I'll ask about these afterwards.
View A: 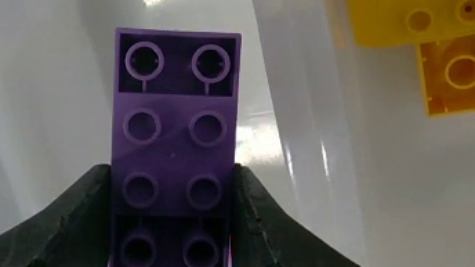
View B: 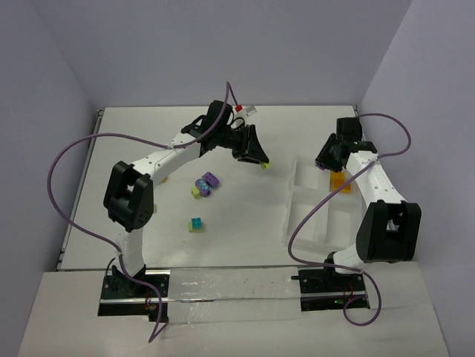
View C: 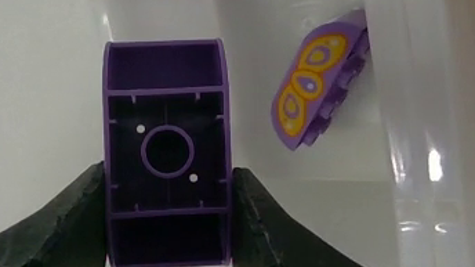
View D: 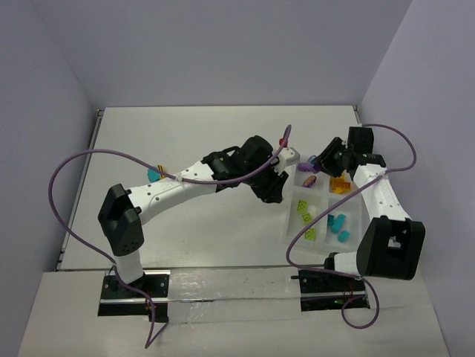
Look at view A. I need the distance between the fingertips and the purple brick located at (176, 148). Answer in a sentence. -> The distance from the fingertips to the purple brick located at (176, 148) is 1.1 cm.
